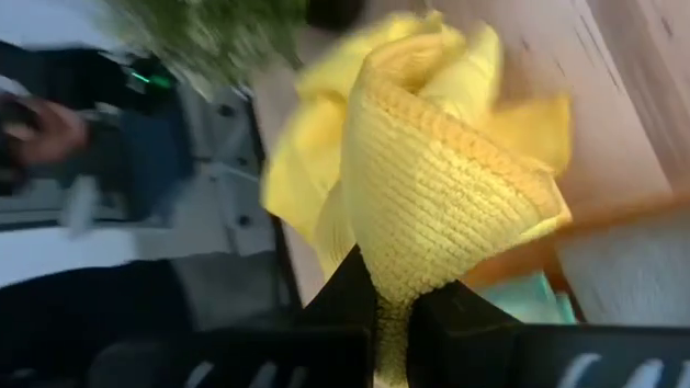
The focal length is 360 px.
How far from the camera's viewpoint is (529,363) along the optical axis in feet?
0.117

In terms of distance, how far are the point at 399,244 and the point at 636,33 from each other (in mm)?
209

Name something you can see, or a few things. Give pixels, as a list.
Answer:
- cloth (434,206)

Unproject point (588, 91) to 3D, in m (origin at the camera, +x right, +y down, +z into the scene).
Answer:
(0.143, -0.060, 0.206)

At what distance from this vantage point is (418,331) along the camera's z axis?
70 mm

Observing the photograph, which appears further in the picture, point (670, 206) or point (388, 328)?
point (670, 206)

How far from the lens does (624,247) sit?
0.554 feet

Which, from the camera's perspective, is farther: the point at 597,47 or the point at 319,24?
the point at 319,24

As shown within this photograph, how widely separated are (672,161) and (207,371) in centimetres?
23.8

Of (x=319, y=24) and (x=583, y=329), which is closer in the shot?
(x=583, y=329)

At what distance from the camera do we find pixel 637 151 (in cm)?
19.1

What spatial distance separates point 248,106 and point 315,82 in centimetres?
20.6

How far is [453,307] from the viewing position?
6.5cm

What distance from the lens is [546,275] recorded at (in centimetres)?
20.4

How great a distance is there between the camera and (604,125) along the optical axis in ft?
0.660

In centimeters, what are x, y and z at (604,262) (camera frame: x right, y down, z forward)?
(13.0, 3.4, 17.4)

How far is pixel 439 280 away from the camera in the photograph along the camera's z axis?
0.077m

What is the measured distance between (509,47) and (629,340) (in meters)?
0.244
